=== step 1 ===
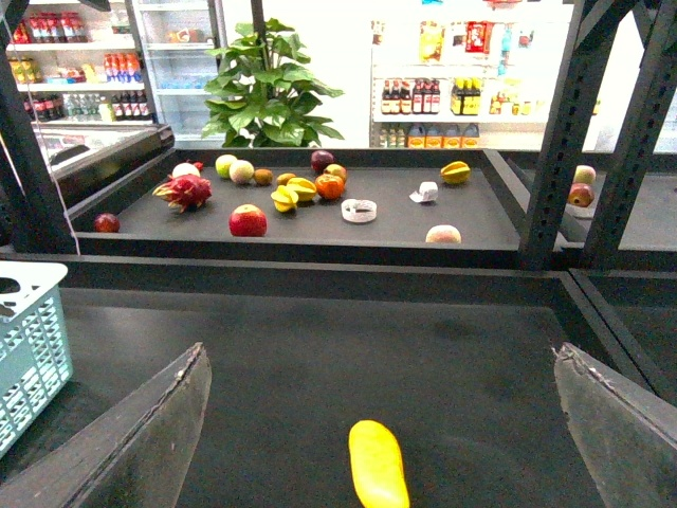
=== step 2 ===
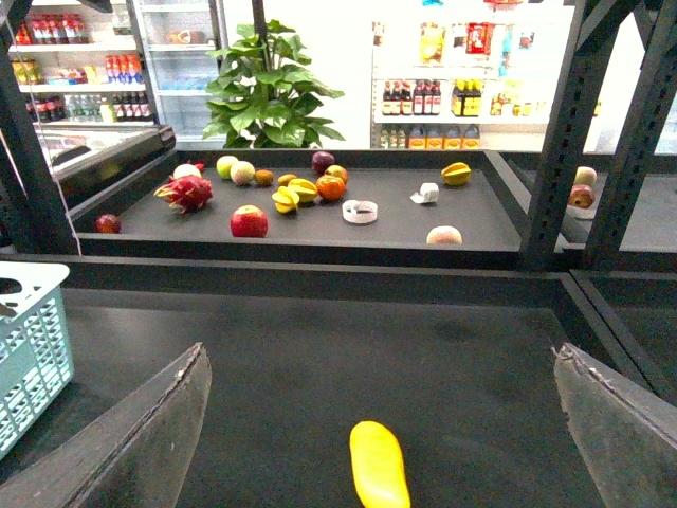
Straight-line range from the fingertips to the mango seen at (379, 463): 17.5 inches.
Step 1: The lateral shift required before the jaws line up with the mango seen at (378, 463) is 1.4 inches right.
